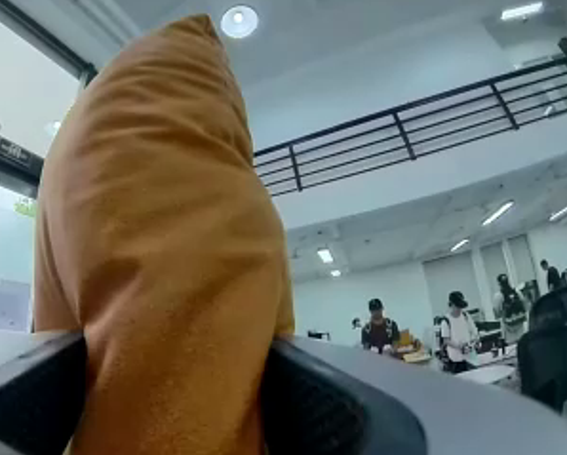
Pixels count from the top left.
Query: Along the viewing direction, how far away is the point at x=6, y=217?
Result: 162.1 centimeters
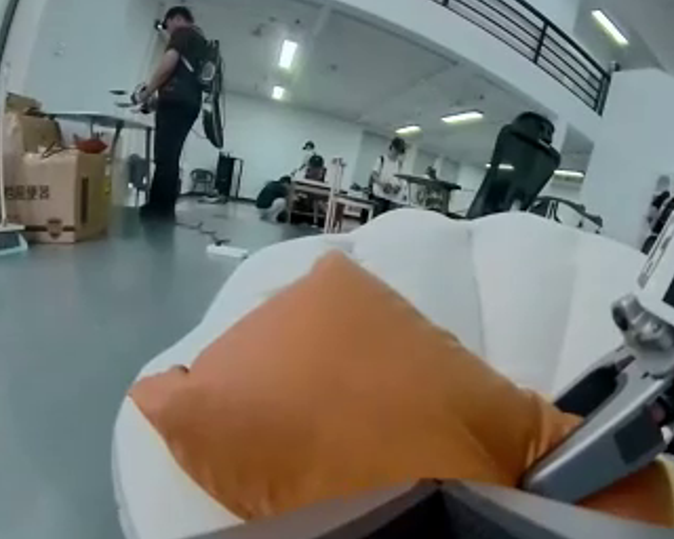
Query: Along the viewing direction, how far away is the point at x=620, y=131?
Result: 326.9 centimeters
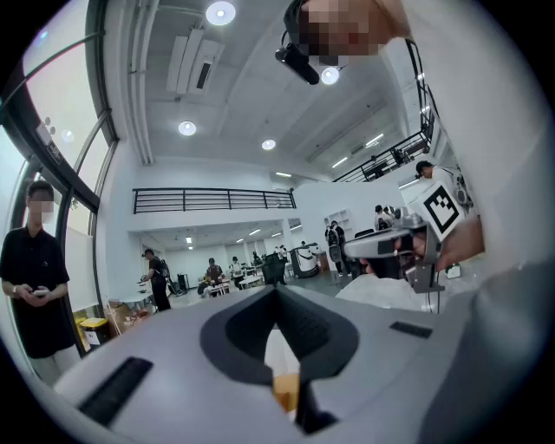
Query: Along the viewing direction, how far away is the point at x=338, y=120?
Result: 492.1 centimeters
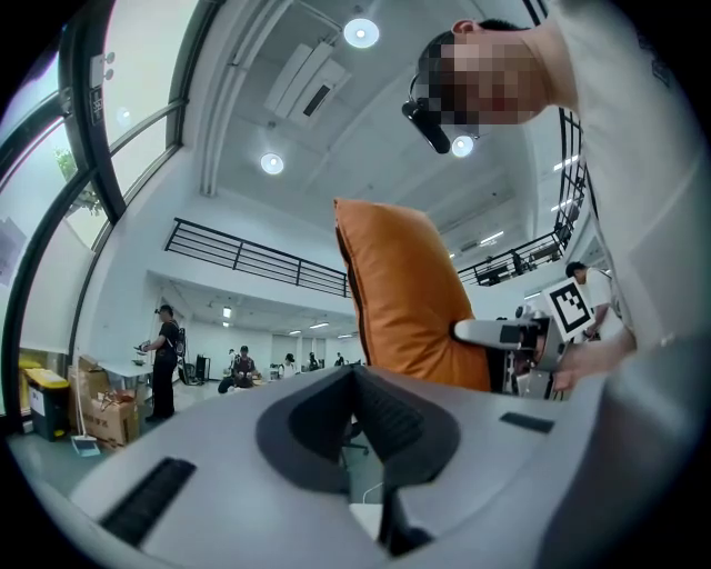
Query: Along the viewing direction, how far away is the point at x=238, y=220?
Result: 352.4 centimeters
